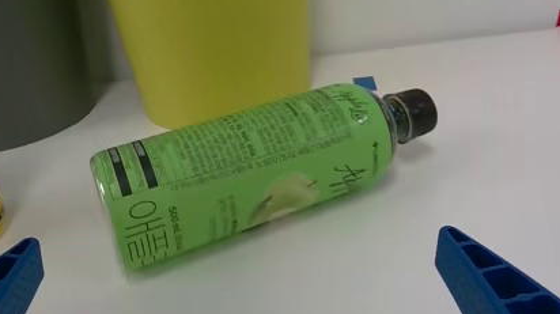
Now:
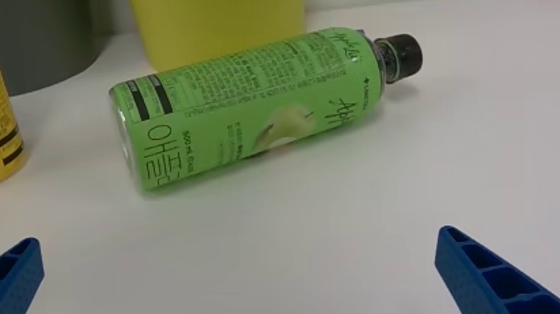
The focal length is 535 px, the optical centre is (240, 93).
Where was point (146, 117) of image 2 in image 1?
[127, 192]
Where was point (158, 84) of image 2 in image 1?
[142, 154]
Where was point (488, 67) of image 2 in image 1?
[509, 121]
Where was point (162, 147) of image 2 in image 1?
[145, 226]
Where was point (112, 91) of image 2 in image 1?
[92, 161]
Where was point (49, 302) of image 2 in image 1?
out of view
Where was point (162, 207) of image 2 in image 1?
[147, 291]
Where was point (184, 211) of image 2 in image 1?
[171, 297]
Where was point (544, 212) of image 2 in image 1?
out of view
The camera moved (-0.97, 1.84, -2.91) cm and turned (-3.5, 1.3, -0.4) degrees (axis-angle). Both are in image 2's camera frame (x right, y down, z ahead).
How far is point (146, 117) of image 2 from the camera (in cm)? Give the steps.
Same point in image 1: (127, 192)
Lens distortion: small
Without the rotation = (127, 192) rotated by (3.5, -1.3, 0.4) degrees = (115, 158)
Shift in y = 158 - 117 = 41 px
Pixels from centre = 158 - 93 = 65 px
Depth = (focal length × move down - pixels from centre × move ahead) / shift = (535 × 1.84 - 65 × (-2.91)) / 41 = (984.4 - (-189.15)) / 41 = 1173.55 / 41 = 28.6 cm
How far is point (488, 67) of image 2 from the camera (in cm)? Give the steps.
Same point in image 1: (509, 121)
Lens distortion: small
Without the rotation = (509, 121) rotated by (3.5, -1.3, 0.4) degrees = (494, 90)
Shift in y = 90 - 67 = 23 px
Pixels from centre = 90 - 93 = -3 px
Depth = (focal length × move down - pixels from centre × move ahead) / shift = (535 × 1.84 - (-3) × (-2.91)) / 23 = (984.4 - 8.73) / 23 = 975.67 / 23 = 42.4 cm
